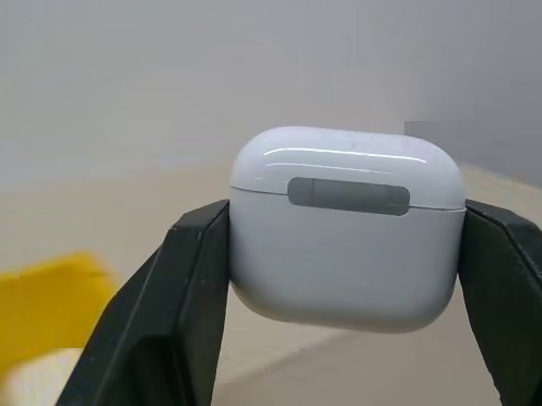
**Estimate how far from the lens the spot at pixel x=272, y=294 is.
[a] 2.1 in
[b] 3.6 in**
b

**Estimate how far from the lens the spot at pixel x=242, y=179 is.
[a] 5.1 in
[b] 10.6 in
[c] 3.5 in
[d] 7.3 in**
c

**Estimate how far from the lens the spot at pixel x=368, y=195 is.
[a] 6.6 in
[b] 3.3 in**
b

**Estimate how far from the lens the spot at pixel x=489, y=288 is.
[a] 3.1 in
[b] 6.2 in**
a

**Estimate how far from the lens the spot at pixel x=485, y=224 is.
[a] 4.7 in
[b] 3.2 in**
b

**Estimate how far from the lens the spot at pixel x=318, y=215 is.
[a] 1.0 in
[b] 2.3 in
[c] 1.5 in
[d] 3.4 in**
d

